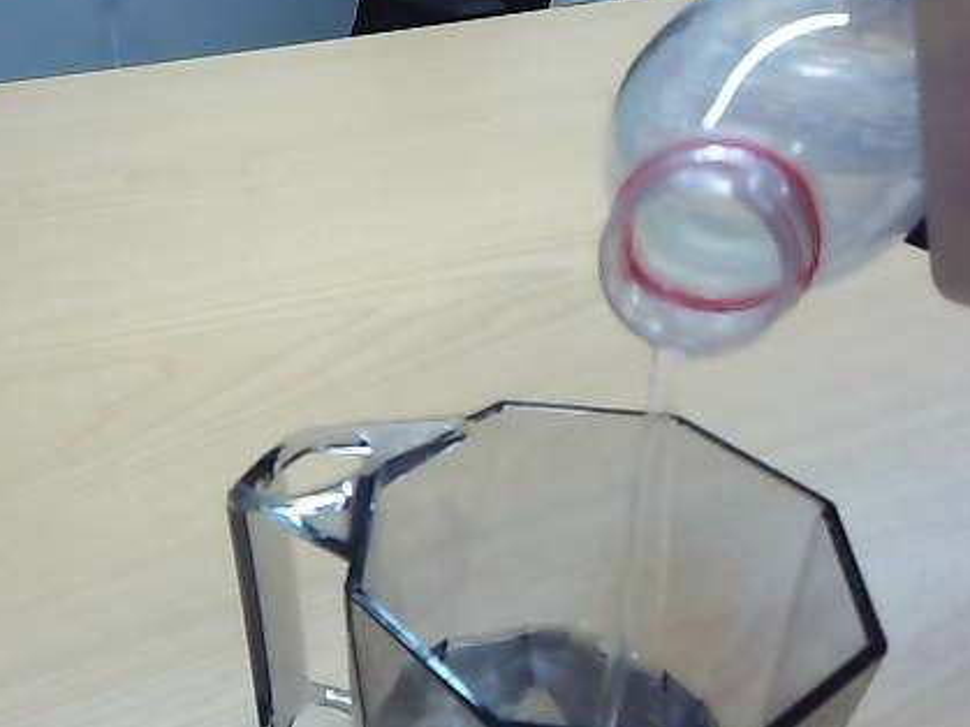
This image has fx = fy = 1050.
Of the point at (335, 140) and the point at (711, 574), the point at (335, 140) is lower.
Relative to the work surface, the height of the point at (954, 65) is 16.8cm.
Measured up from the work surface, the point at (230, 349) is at 0.0cm.
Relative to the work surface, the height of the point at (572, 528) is 7.9cm.
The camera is 21.6cm above the work surface.
